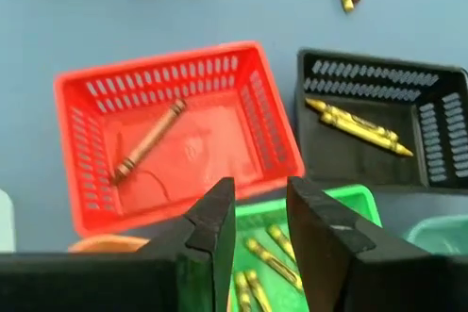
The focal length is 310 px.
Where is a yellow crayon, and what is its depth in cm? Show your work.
Position in the image: (329, 119)
Edge pixels: (322, 116), (412, 154)
Span in pixels = √((412 − 322)² + (154 − 116)²) = 98 px
Physical span ≈ 9.2 cm
Depth = focal length × physical span ÷ span in pixels = 310 × 9.2 ÷ 98 = 29.1 cm
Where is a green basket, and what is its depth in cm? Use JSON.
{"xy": [258, 216], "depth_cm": 21.3}
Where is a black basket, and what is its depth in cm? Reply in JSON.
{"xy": [410, 96], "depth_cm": 29.1}
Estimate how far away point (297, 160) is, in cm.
21.4
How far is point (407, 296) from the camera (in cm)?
4.5
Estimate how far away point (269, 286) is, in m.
0.24
